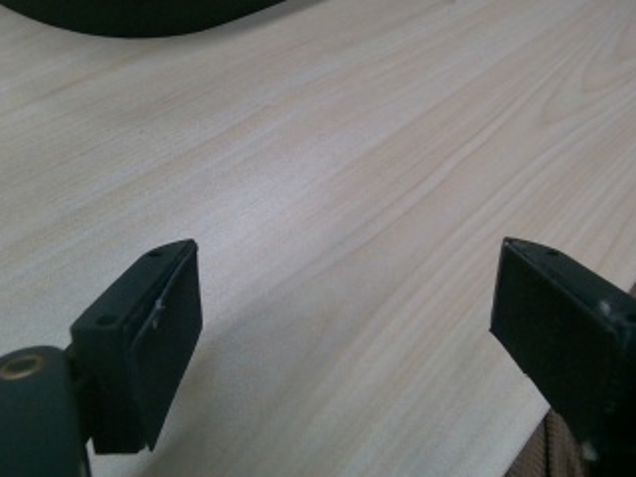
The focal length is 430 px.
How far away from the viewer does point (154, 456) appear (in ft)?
0.361

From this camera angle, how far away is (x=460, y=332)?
145 mm

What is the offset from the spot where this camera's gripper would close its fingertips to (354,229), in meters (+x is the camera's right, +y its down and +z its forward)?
(0.006, -0.011, 0.039)

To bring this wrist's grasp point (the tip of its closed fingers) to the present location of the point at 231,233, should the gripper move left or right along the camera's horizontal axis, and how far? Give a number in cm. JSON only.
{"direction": "left", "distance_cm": 3.5}

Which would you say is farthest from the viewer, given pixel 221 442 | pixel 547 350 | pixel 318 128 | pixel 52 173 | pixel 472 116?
pixel 472 116

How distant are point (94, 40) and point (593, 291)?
0.178 metres

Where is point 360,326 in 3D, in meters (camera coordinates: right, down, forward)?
(0.013, 0.028, 0.138)

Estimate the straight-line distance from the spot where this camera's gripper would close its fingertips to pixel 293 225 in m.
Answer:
0.039

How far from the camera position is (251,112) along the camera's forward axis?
16.4cm

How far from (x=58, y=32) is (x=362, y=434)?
6.93 inches

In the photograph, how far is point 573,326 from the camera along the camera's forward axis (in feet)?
0.243

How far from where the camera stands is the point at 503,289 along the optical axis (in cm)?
9.5

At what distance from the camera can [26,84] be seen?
146mm

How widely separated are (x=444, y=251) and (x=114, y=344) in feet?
0.398

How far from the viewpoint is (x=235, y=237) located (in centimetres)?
14.1

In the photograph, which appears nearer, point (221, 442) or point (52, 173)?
point (221, 442)

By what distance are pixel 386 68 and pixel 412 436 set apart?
148 millimetres

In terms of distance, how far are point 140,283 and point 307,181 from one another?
90mm

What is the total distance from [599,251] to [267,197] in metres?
0.133

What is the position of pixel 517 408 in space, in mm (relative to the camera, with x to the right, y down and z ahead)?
(63, 54, 138)

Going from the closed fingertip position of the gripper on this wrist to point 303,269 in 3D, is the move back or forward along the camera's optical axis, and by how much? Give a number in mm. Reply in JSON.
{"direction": "forward", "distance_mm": 28}

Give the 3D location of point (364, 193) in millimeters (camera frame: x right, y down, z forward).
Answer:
(17, -16, 160)

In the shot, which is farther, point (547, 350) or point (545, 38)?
point (545, 38)

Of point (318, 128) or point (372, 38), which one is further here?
point (372, 38)

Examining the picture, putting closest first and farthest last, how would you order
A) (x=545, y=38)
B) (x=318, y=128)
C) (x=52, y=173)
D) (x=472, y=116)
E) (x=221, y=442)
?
(x=221, y=442), (x=52, y=173), (x=318, y=128), (x=472, y=116), (x=545, y=38)

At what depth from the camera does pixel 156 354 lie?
7.3 centimetres

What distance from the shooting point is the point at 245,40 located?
0.585 feet
